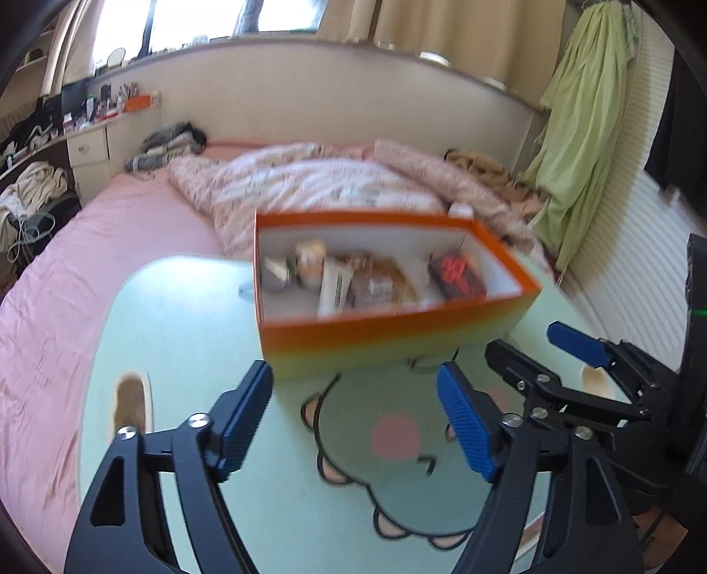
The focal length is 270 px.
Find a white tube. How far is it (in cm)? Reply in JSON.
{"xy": [337, 276], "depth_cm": 22.8}
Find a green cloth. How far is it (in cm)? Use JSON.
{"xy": [568, 182], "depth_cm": 52.8}
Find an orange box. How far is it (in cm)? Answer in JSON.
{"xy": [300, 343], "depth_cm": 15.0}
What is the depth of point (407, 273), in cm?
28.6
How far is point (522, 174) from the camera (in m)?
0.779
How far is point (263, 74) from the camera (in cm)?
86.8
